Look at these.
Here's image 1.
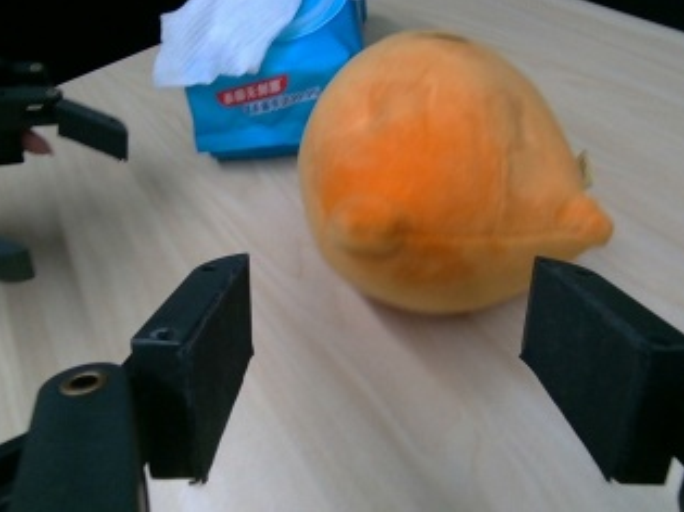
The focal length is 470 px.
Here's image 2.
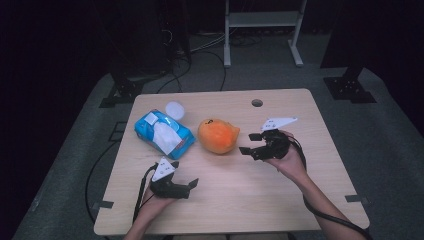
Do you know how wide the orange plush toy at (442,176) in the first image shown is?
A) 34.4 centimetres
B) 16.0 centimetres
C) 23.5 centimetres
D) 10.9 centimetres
D) 10.9 centimetres
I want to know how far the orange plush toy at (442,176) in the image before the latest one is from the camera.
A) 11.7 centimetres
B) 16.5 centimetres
B) 16.5 centimetres
